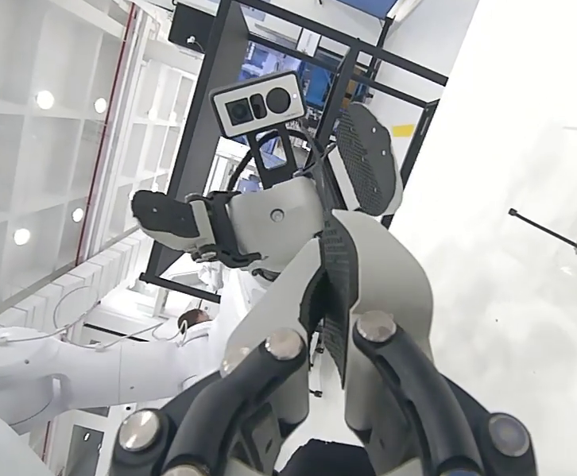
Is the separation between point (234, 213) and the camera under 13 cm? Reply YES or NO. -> NO
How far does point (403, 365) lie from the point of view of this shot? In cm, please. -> About 7.6 cm
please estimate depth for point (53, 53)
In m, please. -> About 3.732 m
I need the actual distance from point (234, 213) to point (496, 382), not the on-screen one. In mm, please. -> About 238 mm
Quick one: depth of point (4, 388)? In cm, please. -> About 53.3 cm
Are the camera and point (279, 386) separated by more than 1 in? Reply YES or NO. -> YES
